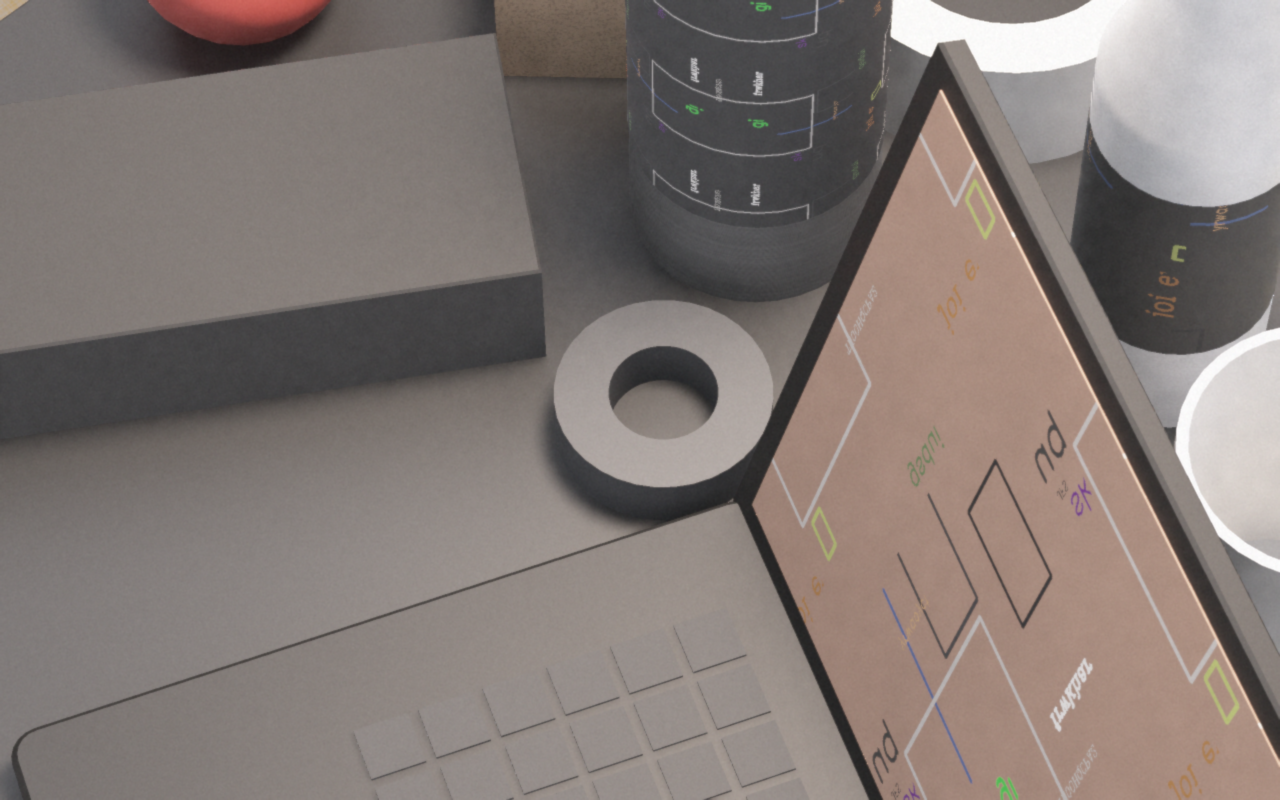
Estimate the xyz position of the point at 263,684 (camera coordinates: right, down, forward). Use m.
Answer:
(-0.105, 0.080, 1.168)

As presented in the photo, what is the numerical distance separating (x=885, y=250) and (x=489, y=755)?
18.7cm

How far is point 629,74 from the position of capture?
1.200 m

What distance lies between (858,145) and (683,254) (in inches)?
2.73

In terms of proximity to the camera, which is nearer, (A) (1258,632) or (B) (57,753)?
(A) (1258,632)

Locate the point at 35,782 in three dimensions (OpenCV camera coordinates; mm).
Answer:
(-167, 106, 1153)

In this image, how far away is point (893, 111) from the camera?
1269mm

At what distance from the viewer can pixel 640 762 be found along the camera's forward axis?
3.788 ft

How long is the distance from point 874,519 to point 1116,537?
12.9 centimetres

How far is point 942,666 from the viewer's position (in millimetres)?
1093

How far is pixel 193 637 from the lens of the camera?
3.905 feet

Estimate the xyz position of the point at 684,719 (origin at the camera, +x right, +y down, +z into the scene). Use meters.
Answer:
(0.012, 0.089, 1.160)

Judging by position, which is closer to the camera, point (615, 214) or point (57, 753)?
point (57, 753)

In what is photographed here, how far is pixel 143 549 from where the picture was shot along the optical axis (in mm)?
1205

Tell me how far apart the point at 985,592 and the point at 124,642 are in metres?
0.267

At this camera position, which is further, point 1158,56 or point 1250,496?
point 1250,496

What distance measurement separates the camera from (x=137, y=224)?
1.208 meters

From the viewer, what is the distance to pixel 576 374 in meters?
1.213

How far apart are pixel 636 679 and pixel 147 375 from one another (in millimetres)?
171

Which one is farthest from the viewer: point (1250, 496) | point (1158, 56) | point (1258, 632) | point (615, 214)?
point (615, 214)

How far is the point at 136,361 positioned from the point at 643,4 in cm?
18.3

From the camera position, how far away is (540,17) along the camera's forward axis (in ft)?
4.151

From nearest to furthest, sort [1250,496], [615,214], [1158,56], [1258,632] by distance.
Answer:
[1258,632]
[1158,56]
[1250,496]
[615,214]
